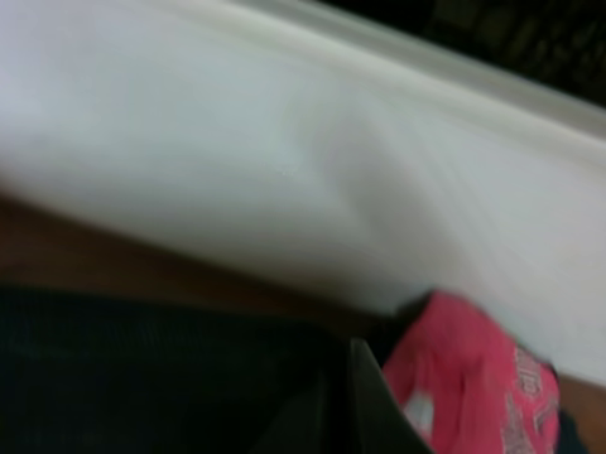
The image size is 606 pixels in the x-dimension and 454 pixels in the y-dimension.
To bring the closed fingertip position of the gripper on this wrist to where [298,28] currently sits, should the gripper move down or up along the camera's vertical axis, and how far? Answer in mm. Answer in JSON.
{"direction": "up", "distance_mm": 190}

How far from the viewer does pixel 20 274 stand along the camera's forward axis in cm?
54.7

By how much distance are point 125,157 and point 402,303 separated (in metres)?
0.390

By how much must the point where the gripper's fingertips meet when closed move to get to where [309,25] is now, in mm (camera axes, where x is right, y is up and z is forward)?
(-1, 192, 224)

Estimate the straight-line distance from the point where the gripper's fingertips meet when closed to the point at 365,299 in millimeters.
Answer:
489

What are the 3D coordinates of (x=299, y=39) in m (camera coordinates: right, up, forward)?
(-0.002, 0.147, 0.320)

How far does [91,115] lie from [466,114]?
1.198 feet

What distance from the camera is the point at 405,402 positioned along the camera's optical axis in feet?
1.391

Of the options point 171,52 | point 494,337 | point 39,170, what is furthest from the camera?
point 39,170

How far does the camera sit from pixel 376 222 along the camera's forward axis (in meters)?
0.447

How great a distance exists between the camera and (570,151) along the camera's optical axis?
0.326 m

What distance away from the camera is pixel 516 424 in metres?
0.433

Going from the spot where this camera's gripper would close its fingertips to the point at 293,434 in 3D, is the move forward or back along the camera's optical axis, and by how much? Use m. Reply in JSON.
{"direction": "back", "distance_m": 0.035}

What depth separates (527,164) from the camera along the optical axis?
1.131 feet

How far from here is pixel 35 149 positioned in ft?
1.630

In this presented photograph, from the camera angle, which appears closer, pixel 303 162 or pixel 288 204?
pixel 303 162

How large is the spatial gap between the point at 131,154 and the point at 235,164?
0.396 feet

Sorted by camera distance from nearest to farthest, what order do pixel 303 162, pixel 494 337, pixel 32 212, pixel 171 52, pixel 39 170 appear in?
pixel 171 52, pixel 303 162, pixel 494 337, pixel 39 170, pixel 32 212

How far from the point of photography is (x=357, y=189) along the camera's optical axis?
1.366 ft

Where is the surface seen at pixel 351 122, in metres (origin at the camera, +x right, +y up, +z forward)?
(0.044, 0.092, 0.359)

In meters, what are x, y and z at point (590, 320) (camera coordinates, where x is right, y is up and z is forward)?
(0.365, -0.120, 0.490)

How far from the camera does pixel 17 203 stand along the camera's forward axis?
0.603 metres

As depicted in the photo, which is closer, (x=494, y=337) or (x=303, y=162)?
(x=303, y=162)

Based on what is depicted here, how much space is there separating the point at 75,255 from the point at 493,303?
21.94 inches

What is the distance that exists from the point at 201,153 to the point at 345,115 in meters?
0.163

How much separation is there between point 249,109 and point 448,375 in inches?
13.80
